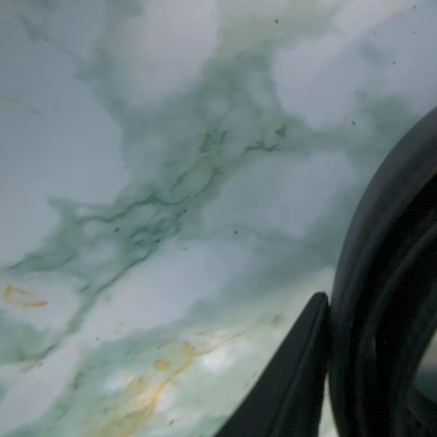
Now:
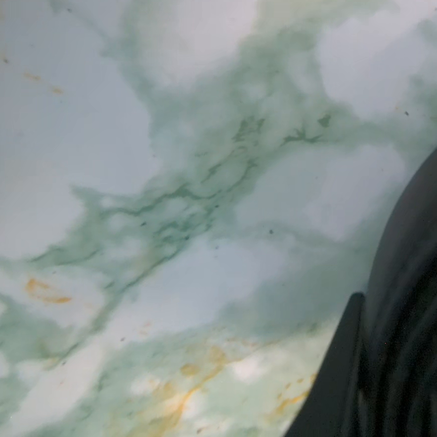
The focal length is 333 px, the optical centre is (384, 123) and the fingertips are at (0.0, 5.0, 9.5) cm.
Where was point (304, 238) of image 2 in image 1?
[266, 236]
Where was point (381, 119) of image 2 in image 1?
[331, 129]
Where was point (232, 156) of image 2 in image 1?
[198, 165]
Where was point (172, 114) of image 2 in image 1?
[142, 129]
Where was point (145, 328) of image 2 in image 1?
[119, 328]
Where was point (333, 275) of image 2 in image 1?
[293, 269]
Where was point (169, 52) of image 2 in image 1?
[138, 74]
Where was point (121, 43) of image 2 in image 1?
[94, 67]
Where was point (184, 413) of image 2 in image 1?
[156, 406]
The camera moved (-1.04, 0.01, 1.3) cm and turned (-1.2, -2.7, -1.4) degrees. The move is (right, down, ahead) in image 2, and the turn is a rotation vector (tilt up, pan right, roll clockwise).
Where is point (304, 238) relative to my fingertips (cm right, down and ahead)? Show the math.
Same point in image 1: (266, 236)
Lens distortion: small
Without the rotation = (266, 236) rotated by (1.2, 2.7, 1.4) degrees = (282, 224)
Parallax in x = 282 − 304 = -22 px
Pixels from centre = 282 − 384 = -102 px
Depth = (focal length × move right − pixels from centre × move ahead) ÷ parallax = (333 × (-1.04) − (-102) × 1.3) ÷ (-22) = (-346.32 − (-132.6)) ÷ (-22) = -213.72 ÷ (-22) = 9.7 cm
Right of the camera ≈ -2.3 cm
Down from the camera ≈ 3.1 cm
From the fingertips = (right, down, depth) − fingertips = (-2.3, 3.1, 9.7) − (0.0, 5.0, 9.5) = (-2.3, -1.9, 0.2) cm
Between the fingers? maybe
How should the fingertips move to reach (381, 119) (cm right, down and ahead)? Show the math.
Same point in image 1: (331, 129)
Lens distortion: small
Without the rotation = (331, 129) rotated by (1.2, 2.7, 1.4) degrees = (347, 121)
Parallax in x = 347 − 381 = -34 px
Pixels from centre = 347 − 384 = -37 px
Depth = (focal length × move right − pixels from centre × move ahead) ÷ parallax = (333 × (-1.04) − (-37) × 1.3) ÷ (-34) = (-346.32 − (-48.1)) ÷ (-34) = -298.22 ÷ (-34) = 8.8 cm
Right of the camera = (x − centre x) × depth ÷ focal length = (381 − 384) × 8.8 ÷ 333 = -0.1 cm
Down from the camera = (y − centre y) × depth ÷ focal length = (119 − 123) × 8.8 ÷ 333 = -0.1 cm
From the fingertips = (right, down, depth) − fingertips = (-0.1, -0.1, 8.8) − (0.0, 5.0, 9.5) = (-0.1, -5.1, -0.7) cm
Between the fingers? no
